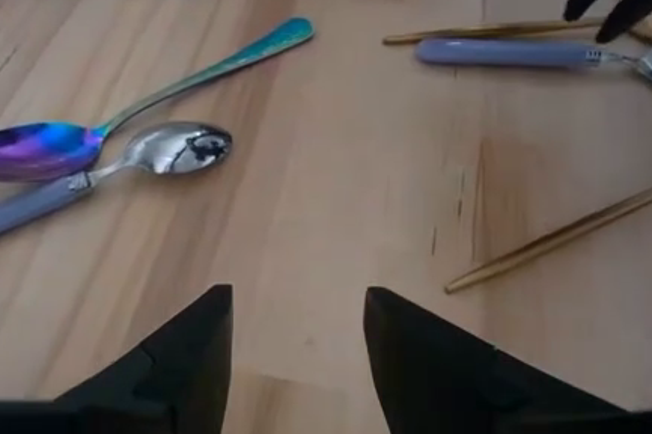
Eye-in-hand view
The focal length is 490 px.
With respect to the fingers, the purple-bowled teal-handled spoon at column 115, row 116 is located on the left.
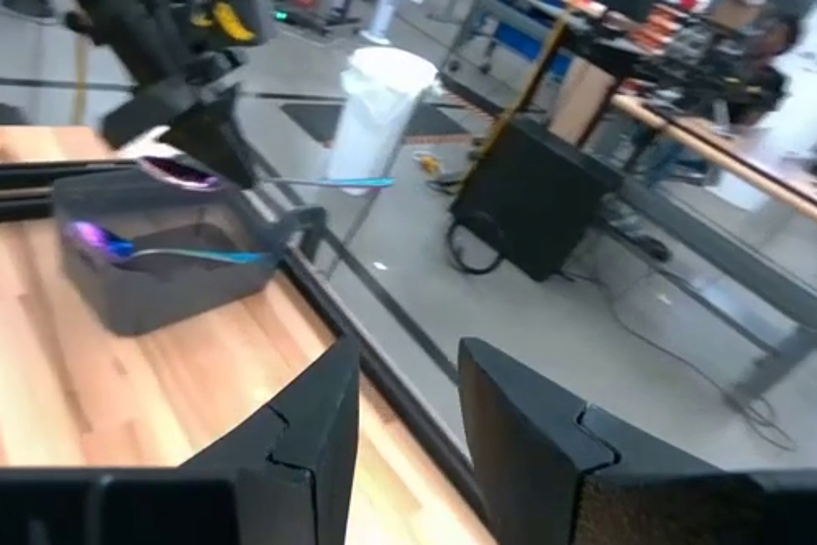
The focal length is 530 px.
With respect to the fingers, the purple bowl at column 173, row 168 is located on the left.
